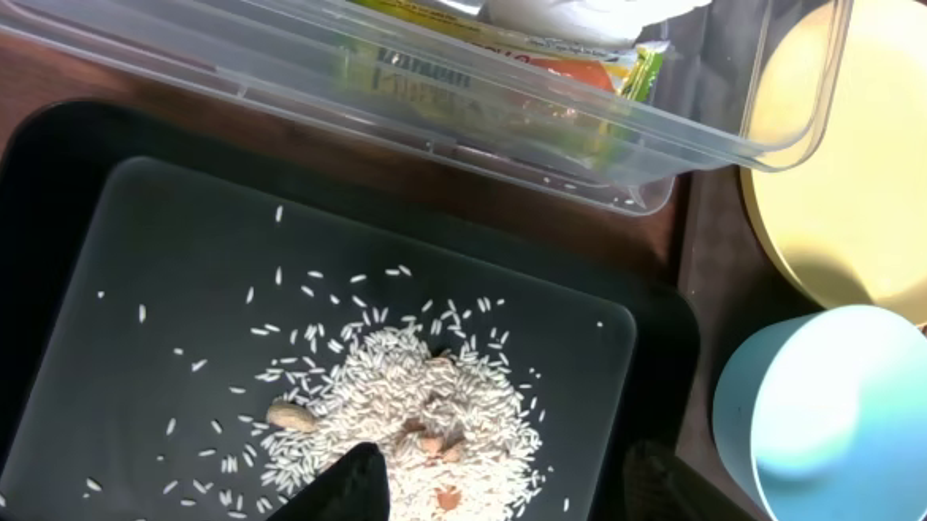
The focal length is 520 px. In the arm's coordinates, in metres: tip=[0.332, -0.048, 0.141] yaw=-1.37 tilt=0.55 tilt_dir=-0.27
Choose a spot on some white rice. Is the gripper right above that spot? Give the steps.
White rice: pixel (406, 415)
Where the gripper would land: (414, 368)
Gap right in the picture ~ -0.003 m
Gap up in the picture ~ -0.022 m
Picture right, in the arm's axes = (cos(yaw), sin(yaw)) = (cos(-1.37), sin(-1.37)) = (0.199, -0.980)
Picture up, in the arm's axes = (-sin(yaw), cos(yaw)) = (0.980, 0.199)
Move = gap right * picture right + gap up * picture up = -0.003 * (0.199, -0.980) + (-0.022) * (0.980, 0.199) = (-0.022, -0.001) m
New position = tip + move = (0.332, -0.048) + (-0.022, -0.001) = (0.310, -0.049) m
Distance to move = sqrt((-0.022)**2 + (-0.001)**2) = 0.022 m
Lined up (within 0.02 m)? 0.022 >= 0.02, so no
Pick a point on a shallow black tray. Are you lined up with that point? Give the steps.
Shallow black tray: pixel (118, 206)
Where the gripper would land: (414, 368)
Gap right in the picture ~ -0.121 m
Gap up in the picture ~ 0.068 m
Picture right, in the arm's axes = (cos(yaw), sin(yaw)) = (cos(-1.37), sin(-1.37)) = (0.199, -0.980)
Picture up, in the arm's axes = (-sin(yaw), cos(yaw)) = (0.980, 0.199)
Move = gap right * picture right + gap up * picture up = -0.121 * (0.199, -0.980) + 0.068 * (0.980, 0.199) = (0.043, 0.132) m
New position = tip + move = (0.332, -0.048) + (0.043, 0.132) = (0.375, 0.084) m
Distance to move = sqrt(0.043**2 + 0.132**2) = 0.139 m
Lined up (within 0.02 m)? 0.139 >= 0.02, so no
